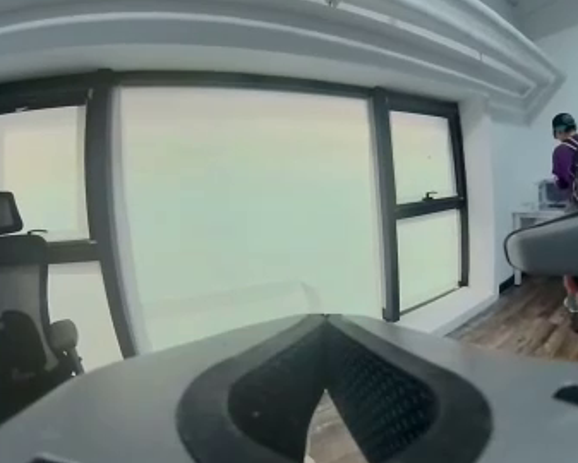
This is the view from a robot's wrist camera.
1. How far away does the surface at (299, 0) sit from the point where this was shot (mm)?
The surface at (299, 0) appears at a camera distance of 953 mm.
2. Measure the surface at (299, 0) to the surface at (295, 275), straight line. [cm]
The surface at (299, 0) and the surface at (295, 275) are 153.5 cm apart.
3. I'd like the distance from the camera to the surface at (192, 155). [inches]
The surface at (192, 155) lies at roughly 53.0 in from the camera.
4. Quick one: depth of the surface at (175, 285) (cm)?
Measured from the camera, the surface at (175, 285) is 140.5 cm away.
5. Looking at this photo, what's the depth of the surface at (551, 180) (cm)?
Measured from the camera, the surface at (551, 180) is 158.2 cm away.
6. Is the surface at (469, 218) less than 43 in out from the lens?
no
